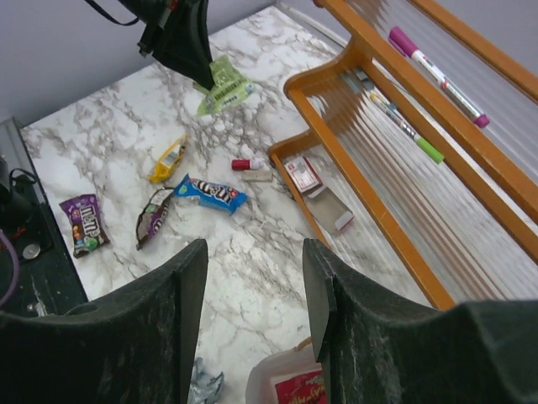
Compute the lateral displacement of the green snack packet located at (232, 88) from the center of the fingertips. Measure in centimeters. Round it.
4 centimeters to the left.
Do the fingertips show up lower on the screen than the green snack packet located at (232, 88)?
Yes.
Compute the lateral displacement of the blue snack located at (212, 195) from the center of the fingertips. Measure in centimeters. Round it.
9 centimeters to the left.
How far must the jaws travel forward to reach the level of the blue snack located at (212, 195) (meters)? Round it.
I'd say 0.29 meters.
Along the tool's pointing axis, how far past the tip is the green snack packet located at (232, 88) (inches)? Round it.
Around 12 inches to go.
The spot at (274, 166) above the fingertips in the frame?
Yes.
